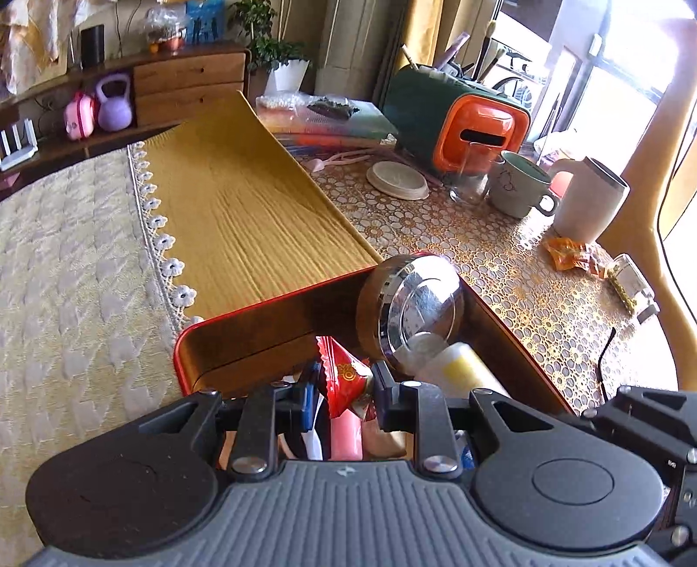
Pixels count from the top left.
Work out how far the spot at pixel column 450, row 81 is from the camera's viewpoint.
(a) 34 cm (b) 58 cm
a
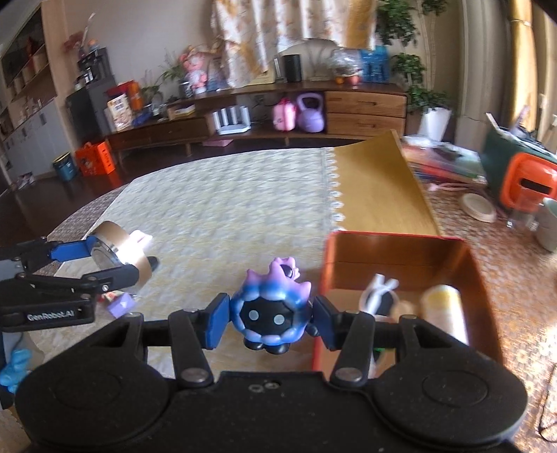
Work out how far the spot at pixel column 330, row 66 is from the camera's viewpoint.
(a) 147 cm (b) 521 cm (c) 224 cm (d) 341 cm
a
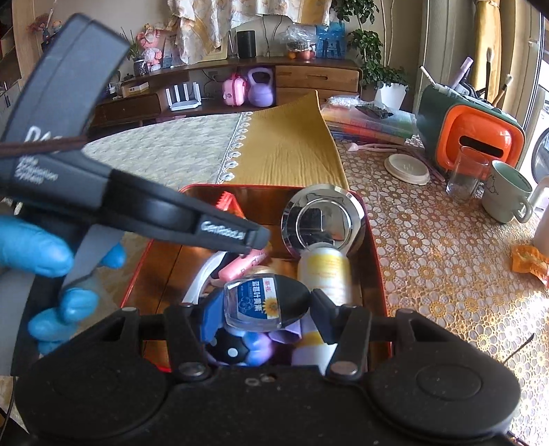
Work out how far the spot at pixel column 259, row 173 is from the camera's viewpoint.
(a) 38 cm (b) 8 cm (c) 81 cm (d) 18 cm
a
